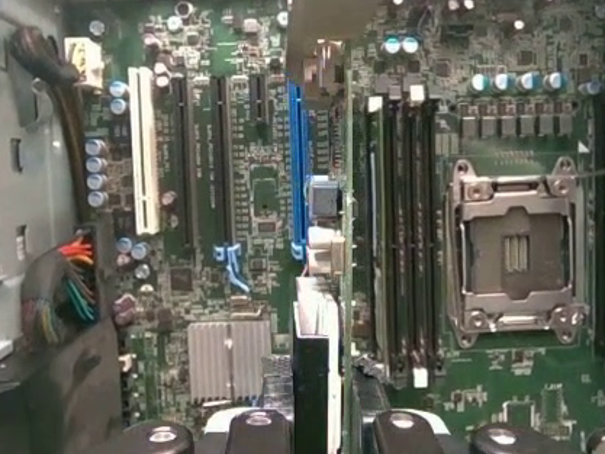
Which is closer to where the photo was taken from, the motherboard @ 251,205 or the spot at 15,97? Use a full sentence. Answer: For the motherboard @ 251,205 versus the spot at 15,97, closer to the camera is the spot at 15,97.
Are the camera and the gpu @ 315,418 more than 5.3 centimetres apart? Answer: yep
